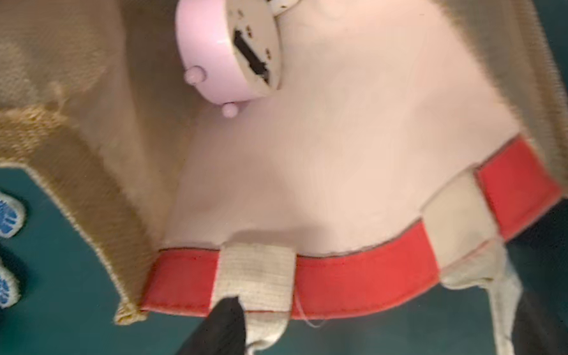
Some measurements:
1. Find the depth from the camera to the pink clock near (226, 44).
Measured from the camera, the pink clock near (226, 44) is 10.1in away.
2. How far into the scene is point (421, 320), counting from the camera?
The distance from the camera to point (421, 320) comes out to 9.4in.
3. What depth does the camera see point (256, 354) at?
The distance from the camera to point (256, 354) is 11.6in.
